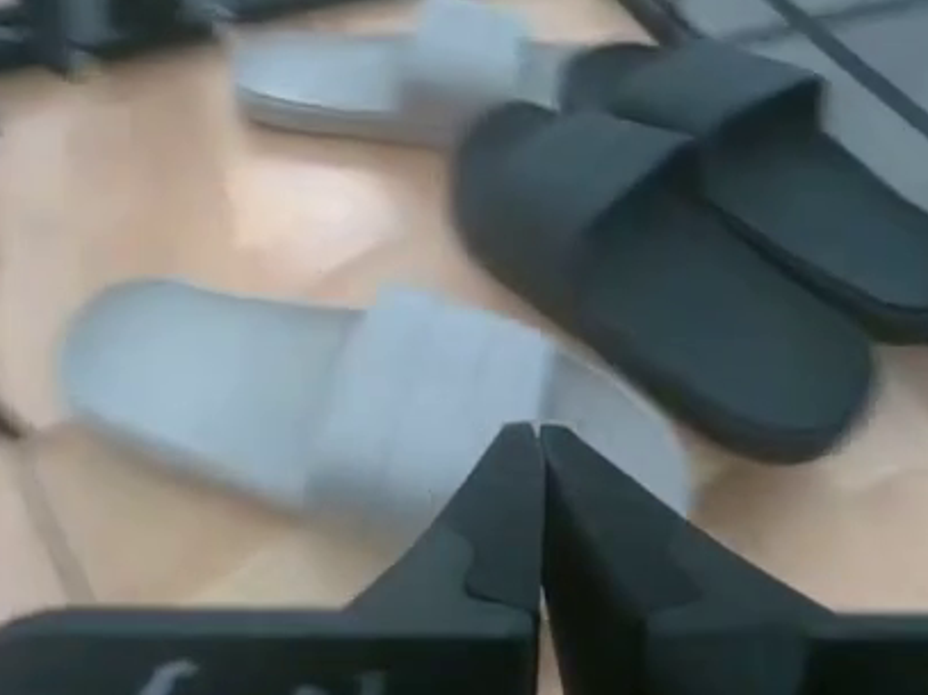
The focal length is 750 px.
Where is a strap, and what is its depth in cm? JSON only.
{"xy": [445, 368], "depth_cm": 26.5}
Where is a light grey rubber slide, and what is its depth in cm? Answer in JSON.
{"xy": [363, 85], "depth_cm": 49.5}
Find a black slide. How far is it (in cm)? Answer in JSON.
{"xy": [621, 256], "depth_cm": 31.7}
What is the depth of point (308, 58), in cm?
51.6
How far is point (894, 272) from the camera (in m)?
0.320
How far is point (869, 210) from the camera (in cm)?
34.6
